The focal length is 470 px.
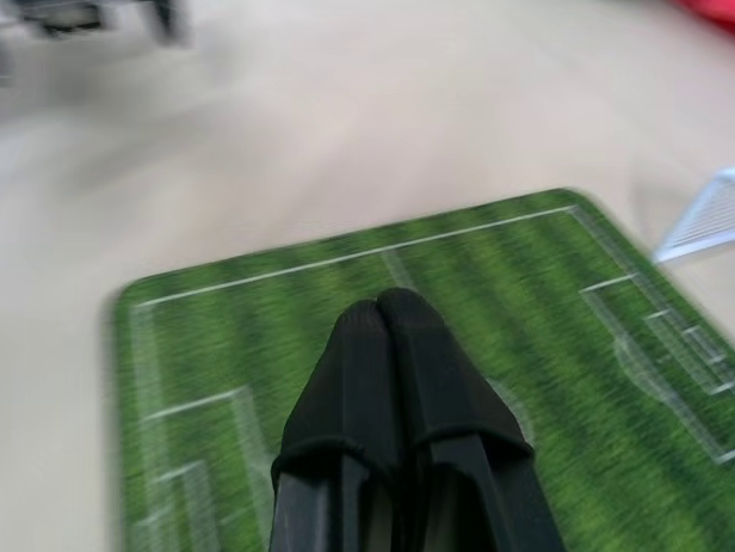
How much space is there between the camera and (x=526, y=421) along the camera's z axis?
16.6cm

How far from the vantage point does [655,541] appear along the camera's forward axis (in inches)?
5.65

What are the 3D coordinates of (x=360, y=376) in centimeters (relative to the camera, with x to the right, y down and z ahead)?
(-0.1, 1.4, 6.6)

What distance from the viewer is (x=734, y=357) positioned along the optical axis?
7.48 inches

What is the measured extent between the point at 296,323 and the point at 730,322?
0.619 feet

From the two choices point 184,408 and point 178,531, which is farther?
point 184,408

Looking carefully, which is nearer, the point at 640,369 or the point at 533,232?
the point at 640,369

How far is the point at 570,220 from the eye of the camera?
0.779 feet

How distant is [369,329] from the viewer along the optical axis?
3.02 inches

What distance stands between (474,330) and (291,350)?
7.3 cm

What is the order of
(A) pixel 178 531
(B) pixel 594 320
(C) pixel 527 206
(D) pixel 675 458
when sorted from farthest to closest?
(C) pixel 527 206
(B) pixel 594 320
(D) pixel 675 458
(A) pixel 178 531

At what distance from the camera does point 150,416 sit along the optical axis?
0.518ft

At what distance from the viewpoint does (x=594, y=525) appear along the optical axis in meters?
0.145

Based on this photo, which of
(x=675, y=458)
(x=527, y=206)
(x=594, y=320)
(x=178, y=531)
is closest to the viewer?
(x=178, y=531)

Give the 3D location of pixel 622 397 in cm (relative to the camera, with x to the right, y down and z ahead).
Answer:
(9.5, 4.5, 17.5)

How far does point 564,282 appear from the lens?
0.688ft

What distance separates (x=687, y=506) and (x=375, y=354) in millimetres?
144

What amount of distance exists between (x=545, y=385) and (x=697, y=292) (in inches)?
3.94

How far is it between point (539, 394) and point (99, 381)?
160mm

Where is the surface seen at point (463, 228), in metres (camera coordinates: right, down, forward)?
(0.047, -0.023, 0.230)

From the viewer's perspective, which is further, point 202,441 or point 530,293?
point 530,293

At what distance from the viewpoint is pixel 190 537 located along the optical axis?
5.31 inches
